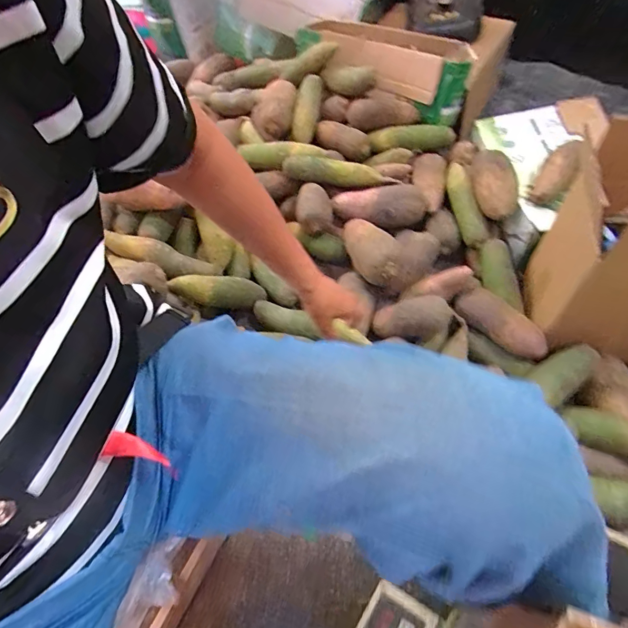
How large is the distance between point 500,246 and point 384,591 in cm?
60.0

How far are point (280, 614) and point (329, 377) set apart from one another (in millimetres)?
483

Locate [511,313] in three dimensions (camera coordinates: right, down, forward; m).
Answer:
(0.336, -0.001, 0.712)

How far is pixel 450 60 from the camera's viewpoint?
0.89 meters

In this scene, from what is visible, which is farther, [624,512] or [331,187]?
[331,187]

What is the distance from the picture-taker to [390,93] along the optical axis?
3.238 feet

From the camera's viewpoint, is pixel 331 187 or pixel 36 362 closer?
pixel 36 362

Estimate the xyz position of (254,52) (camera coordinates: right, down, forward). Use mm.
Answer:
(-169, -743, 1196)

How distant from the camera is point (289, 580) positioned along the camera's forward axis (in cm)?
58.2

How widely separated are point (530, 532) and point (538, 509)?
0.01 m

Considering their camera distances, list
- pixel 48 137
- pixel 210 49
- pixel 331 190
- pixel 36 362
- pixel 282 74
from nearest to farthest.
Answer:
pixel 48 137 < pixel 36 362 < pixel 331 190 < pixel 282 74 < pixel 210 49

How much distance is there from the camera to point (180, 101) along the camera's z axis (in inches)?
12.23

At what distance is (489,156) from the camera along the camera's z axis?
2.716ft

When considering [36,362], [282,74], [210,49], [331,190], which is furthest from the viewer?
[210,49]

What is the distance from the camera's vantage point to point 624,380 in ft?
2.04

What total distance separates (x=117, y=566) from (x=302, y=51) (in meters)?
1.13

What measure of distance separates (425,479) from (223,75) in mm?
1386

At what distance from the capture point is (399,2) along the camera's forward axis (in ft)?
3.63

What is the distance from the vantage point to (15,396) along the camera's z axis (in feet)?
0.70

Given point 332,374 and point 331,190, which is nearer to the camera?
point 332,374

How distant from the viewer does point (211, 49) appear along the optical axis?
4.201ft

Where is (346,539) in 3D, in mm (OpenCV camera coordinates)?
(46, 325, 604)

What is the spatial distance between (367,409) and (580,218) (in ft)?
2.25
